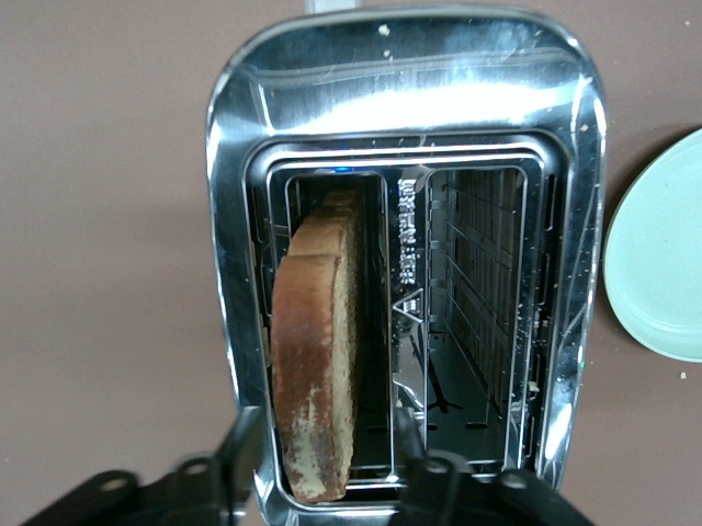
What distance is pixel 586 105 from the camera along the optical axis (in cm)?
14.8

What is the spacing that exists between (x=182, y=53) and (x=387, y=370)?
27.4 centimetres

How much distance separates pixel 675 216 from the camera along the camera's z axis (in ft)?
1.103

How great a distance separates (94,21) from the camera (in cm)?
30.0

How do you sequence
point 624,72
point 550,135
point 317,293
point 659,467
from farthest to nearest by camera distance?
point 659,467 > point 624,72 > point 550,135 > point 317,293

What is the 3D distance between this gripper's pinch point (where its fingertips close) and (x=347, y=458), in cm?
1.5

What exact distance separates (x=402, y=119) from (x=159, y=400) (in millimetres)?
357

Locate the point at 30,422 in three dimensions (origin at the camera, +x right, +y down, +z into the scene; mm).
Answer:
(-305, 145, 396)

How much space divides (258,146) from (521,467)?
179 millimetres

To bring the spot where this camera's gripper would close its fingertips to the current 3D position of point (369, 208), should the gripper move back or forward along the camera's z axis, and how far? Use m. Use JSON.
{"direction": "forward", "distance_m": 0.023}

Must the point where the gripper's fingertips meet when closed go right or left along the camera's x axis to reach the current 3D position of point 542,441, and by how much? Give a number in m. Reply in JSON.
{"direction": "right", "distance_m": 0.093}

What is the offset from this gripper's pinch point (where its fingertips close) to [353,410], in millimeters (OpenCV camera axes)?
(10, -2, 14)

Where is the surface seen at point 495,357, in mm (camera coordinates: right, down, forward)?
(66, 42, 200)

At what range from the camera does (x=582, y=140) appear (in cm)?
15.1

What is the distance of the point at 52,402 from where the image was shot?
390 millimetres

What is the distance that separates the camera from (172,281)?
1.169 feet

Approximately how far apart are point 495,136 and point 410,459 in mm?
111

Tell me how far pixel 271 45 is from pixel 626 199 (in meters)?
0.292

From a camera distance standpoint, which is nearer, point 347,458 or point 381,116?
point 381,116

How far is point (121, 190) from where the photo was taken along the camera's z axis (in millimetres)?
334

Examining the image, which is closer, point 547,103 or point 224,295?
point 547,103

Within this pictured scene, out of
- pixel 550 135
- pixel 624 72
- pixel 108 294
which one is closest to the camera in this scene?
pixel 550 135

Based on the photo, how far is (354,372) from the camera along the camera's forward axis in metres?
0.178

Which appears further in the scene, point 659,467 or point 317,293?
point 659,467

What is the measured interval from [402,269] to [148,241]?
0.858ft

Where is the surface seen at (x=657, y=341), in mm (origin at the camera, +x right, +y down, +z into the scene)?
(255, 62, 355)

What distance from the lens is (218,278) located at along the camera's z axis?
0.167 m
